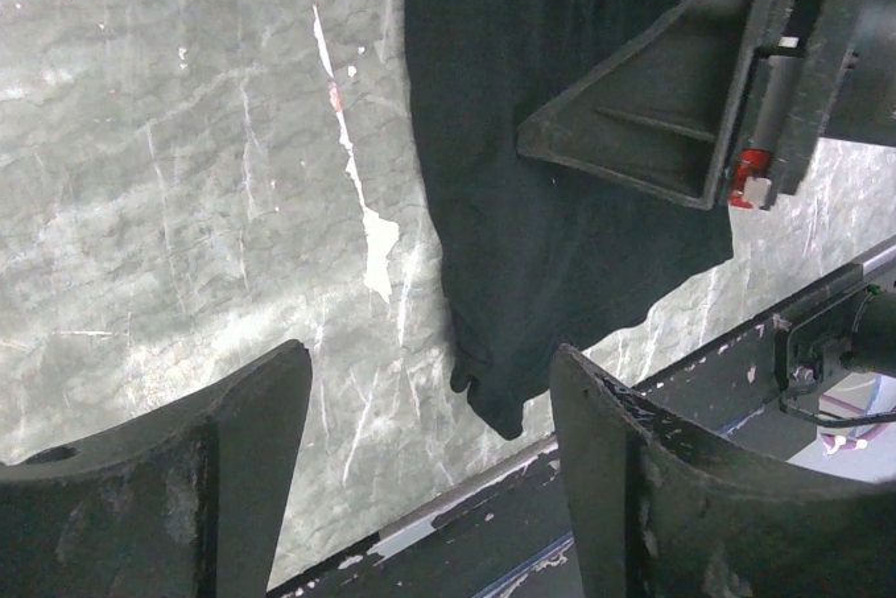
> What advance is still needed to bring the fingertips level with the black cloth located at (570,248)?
about 0.108 meters
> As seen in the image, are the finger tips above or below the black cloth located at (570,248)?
below
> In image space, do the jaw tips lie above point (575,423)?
yes
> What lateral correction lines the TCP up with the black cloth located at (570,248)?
0.063 meters to the right
